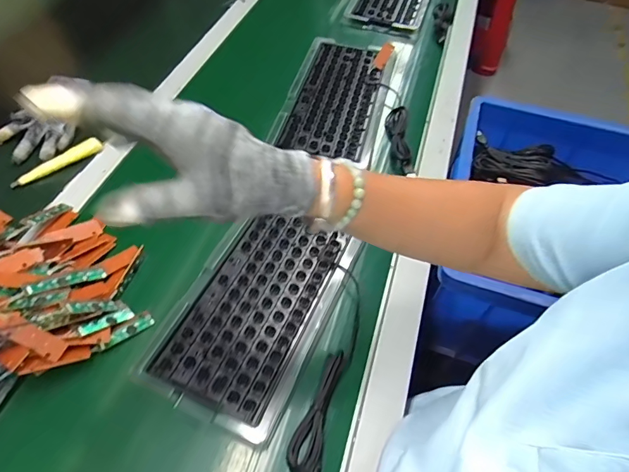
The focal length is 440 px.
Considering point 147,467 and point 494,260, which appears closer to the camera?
point 494,260

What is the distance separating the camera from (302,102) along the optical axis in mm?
712

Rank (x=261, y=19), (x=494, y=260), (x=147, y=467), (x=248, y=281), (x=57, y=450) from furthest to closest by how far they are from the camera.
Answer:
(x=261, y=19) > (x=147, y=467) > (x=57, y=450) > (x=248, y=281) > (x=494, y=260)

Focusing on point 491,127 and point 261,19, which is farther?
point 261,19

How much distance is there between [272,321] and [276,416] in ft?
0.324

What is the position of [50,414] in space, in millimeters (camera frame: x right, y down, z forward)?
(-361, 245, 596)

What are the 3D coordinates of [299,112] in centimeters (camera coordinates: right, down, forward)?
(-2.4, -19.6, 69.1)

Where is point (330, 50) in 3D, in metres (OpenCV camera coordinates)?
(0.029, -0.347, 0.815)

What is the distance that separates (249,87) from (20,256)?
0.998m

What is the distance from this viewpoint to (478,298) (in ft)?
1.842

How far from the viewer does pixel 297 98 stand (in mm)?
723

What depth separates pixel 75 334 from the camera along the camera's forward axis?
0.434 metres

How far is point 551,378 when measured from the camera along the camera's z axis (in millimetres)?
265

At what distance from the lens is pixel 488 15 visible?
2.387 meters

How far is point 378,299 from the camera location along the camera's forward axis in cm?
49.7

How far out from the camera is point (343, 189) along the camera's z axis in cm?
31.0

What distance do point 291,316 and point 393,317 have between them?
119 mm

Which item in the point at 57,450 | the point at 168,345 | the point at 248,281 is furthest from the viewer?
the point at 57,450

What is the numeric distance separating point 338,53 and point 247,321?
0.565m

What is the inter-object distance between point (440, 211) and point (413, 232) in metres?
0.028

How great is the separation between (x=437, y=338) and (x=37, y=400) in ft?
1.967

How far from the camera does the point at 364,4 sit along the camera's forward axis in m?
0.922

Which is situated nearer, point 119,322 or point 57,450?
point 119,322
